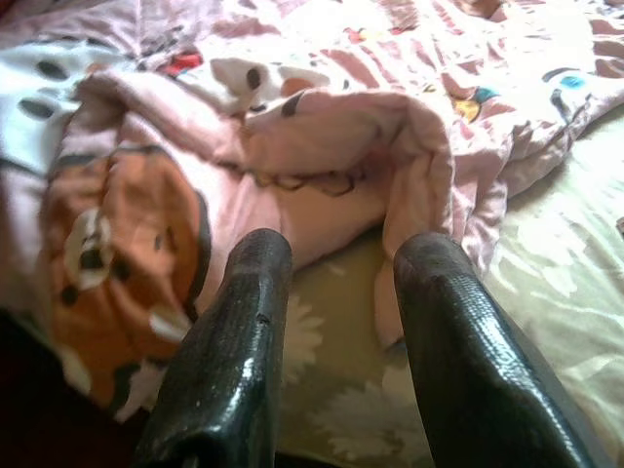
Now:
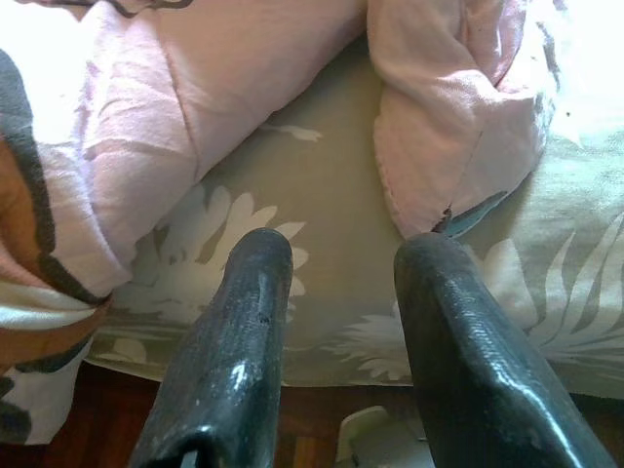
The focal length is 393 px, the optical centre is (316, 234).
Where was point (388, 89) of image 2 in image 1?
[387, 260]
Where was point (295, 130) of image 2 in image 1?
[332, 266]
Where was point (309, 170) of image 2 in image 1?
[335, 290]
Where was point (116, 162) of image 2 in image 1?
hidden
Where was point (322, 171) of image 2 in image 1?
[341, 292]
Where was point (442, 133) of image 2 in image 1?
hidden
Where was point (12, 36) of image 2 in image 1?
[205, 185]
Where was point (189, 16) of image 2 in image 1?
[295, 197]
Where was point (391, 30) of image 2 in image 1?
[394, 233]
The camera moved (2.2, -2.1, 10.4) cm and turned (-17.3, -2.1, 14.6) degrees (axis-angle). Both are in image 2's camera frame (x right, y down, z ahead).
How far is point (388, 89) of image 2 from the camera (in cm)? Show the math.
In image 1: (387, 260)
Lens distortion: small
Corrected for the turn = (387, 260) rotated by (17.3, 2.1, -14.6) degrees = (393, 119)
Shift in y = 119 − 89 = 30 px
Pixels from centre = 119 − 234 = -115 px
Depth = (focal length × move down − pixels from centre × move ahead) / shift = (393 × (-2.1) − (-115) × 10.4) / 30 = (-825.3 − (-1196)) / 30 = 370.7 / 30 = 12.4 cm
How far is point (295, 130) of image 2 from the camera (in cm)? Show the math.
In image 1: (332, 266)
Lens distortion: small
Corrected for the turn = (332, 266) rotated by (17.3, 2.1, -14.6) degrees = (339, 140)
Shift in x = 339 − 295 = 44 px
Pixels from centre = 339 − 316 = 23 px
Depth = (focal length × move right − pixels from centre × move ahead) / shift = (393 × 2.2 − 23 × 10.4) / 44 = (864.6 − 239.2) / 44 = 625.4 / 44 = 14.2 cm
